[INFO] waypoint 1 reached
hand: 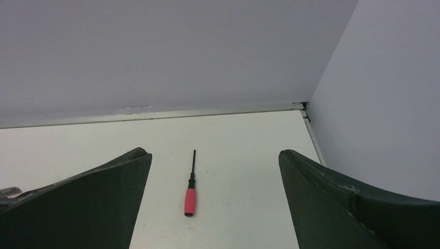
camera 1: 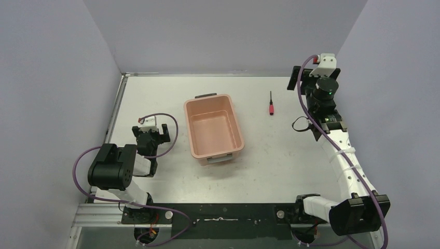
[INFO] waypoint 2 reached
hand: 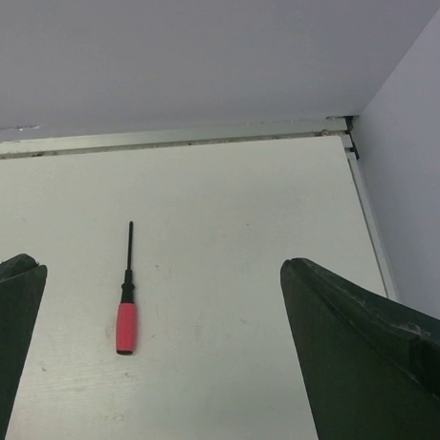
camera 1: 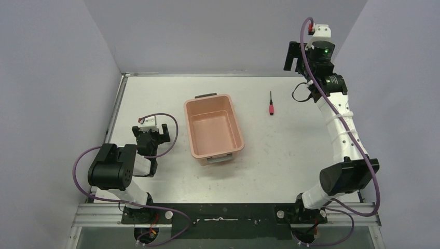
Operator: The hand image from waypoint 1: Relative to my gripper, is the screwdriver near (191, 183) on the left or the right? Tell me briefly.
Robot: Pretty sure it's left.
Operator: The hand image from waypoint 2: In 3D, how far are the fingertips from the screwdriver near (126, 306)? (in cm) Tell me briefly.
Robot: 33.9 centimeters from the fingertips.
